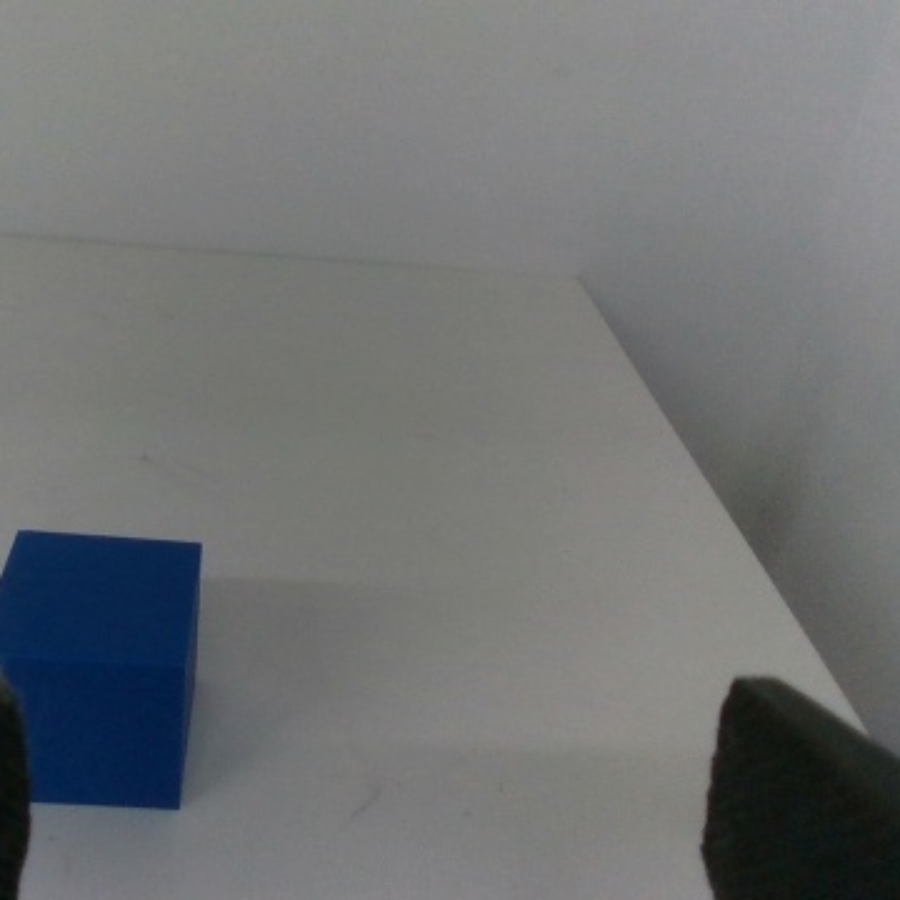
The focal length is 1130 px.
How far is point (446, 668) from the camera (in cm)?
35.3
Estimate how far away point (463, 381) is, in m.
0.535
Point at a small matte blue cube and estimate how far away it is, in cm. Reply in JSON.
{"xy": [91, 628], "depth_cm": 27.6}
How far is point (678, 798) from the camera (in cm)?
31.4
